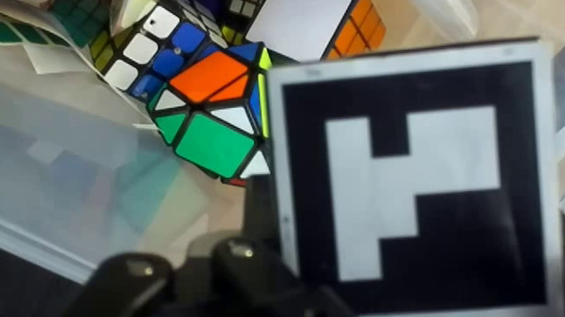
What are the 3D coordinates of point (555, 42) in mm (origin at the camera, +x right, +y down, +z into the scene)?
(143, -61, 334)

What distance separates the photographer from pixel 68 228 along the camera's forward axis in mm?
224

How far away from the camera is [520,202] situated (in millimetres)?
123

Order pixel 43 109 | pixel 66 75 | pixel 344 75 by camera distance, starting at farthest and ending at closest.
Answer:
pixel 66 75 > pixel 43 109 > pixel 344 75

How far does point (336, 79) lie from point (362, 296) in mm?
43

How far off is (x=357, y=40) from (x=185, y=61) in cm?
9.9

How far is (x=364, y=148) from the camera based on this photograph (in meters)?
0.122

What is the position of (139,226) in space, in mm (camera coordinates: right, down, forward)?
(-61, 29, 271)

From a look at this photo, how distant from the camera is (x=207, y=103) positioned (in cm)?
32.5

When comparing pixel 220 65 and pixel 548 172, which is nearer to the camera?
pixel 548 172

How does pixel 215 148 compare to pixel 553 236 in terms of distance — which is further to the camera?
pixel 215 148

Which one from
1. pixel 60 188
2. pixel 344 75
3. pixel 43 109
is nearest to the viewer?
pixel 344 75

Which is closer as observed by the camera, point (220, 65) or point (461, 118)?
point (461, 118)

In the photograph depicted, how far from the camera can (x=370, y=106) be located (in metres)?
0.121

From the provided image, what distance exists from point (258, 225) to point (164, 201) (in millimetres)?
182

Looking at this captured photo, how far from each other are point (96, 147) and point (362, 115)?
205 millimetres

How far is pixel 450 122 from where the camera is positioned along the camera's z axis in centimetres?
12.1

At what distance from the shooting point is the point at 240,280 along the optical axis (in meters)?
0.114

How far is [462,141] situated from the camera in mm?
121

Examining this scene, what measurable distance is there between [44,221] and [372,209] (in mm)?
135

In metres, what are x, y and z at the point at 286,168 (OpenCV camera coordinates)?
(0.001, 0.002, 0.123)

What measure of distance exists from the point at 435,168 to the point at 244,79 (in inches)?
8.58

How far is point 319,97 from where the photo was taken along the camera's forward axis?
12.0 cm
